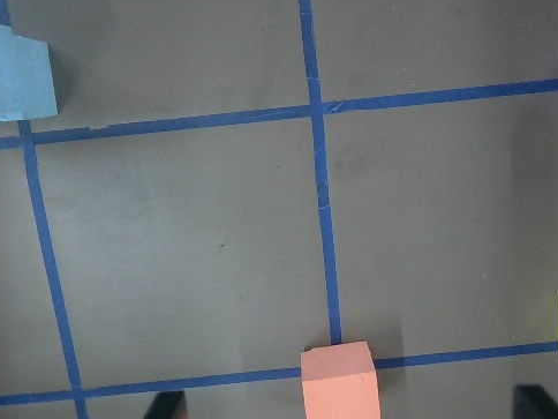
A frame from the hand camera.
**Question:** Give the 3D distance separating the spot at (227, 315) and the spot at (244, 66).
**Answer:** It comes to 219 millimeters.

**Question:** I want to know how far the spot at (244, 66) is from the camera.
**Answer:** Estimated at 441 millimeters.

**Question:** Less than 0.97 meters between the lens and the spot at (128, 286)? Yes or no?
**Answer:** Yes.

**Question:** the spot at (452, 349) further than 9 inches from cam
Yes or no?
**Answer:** Yes.

